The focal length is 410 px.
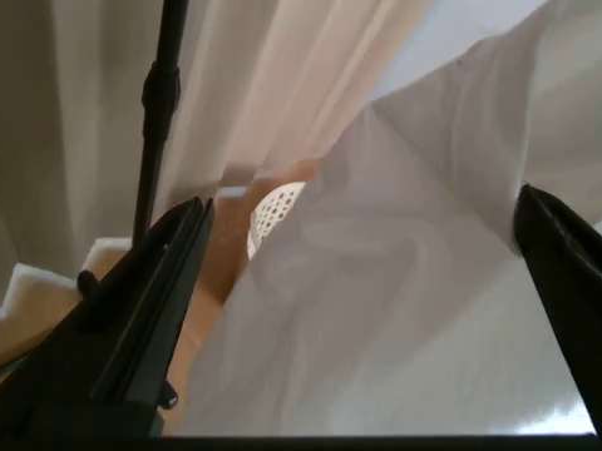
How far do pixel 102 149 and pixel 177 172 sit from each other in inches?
8.99

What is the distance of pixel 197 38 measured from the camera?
0.65 meters

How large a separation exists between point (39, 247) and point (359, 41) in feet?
2.88

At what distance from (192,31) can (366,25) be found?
498 mm

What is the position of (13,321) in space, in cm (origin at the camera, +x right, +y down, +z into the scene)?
(-64.5, 21.6, 95.1)

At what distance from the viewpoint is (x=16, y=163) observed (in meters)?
0.68

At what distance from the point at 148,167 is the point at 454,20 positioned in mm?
972

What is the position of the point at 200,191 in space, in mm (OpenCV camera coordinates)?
(-267, -92, 1104)

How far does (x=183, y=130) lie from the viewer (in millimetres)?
844

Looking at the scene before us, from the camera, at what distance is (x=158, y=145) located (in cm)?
46.1

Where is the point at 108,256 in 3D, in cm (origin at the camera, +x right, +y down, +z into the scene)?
(-49.6, 8.0, 108.4)

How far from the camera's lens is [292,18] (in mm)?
752

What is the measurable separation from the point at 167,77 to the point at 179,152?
0.54 m

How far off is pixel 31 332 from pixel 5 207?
1.093 ft

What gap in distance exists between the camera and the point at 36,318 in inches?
38.19

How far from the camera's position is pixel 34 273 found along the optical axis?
3.301ft

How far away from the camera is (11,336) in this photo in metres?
0.93

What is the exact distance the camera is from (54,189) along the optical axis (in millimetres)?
743
